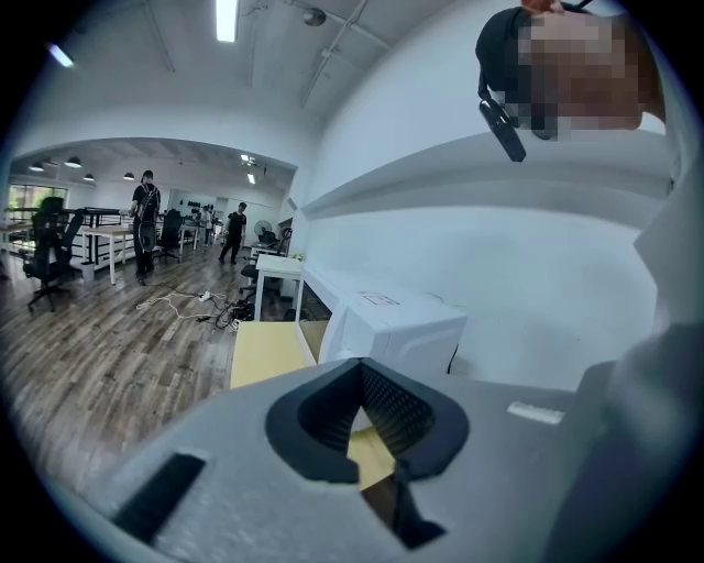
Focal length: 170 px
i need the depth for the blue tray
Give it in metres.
I can't see the blue tray here.
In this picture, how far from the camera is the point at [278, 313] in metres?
About 2.009 m
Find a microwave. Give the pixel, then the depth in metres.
[403, 324], 0.232 m
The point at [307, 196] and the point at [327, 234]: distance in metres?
About 0.818 m
